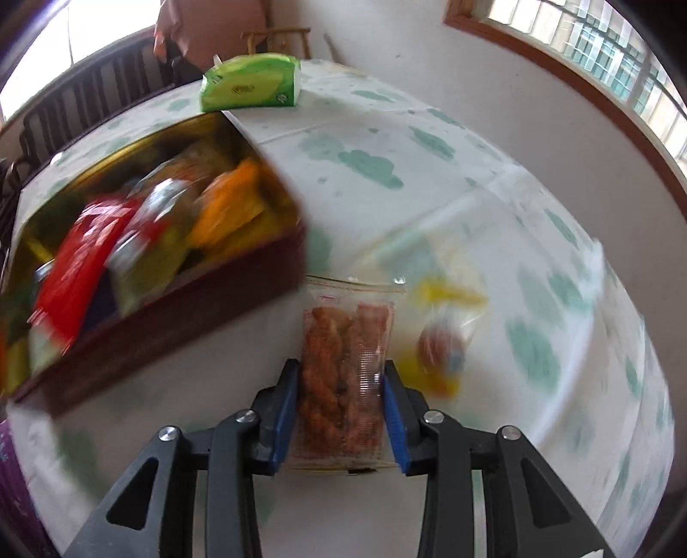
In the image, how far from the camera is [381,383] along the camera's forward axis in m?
0.104

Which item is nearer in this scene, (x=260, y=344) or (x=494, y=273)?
(x=260, y=344)

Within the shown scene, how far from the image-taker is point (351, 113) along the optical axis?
282 millimetres

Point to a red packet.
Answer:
(82, 258)

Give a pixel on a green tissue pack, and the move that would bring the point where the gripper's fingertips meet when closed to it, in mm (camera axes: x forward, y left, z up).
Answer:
[251,84], offset (110, 110, 304)

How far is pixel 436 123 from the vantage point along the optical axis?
1.000 ft

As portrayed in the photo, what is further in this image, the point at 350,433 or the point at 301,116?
the point at 301,116

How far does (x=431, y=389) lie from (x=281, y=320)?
0.093 m

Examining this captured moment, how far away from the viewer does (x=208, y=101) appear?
24.8 centimetres

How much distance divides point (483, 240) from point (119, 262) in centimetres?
26.0

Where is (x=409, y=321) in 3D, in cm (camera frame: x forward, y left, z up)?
(15.4, -4.2, -1.5)

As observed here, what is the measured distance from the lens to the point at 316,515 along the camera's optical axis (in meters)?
0.098

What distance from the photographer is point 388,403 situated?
0.307ft

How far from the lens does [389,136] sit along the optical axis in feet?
0.849

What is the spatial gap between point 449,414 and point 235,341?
0.414ft

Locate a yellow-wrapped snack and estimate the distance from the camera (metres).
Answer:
(442, 339), 0.150 metres

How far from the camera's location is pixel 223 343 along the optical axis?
0.134m

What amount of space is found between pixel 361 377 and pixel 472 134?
40.4 centimetres

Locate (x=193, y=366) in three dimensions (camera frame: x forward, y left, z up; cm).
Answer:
(12.6, 8.0, -3.8)

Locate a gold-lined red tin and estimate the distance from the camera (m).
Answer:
(172, 335), 0.110 m
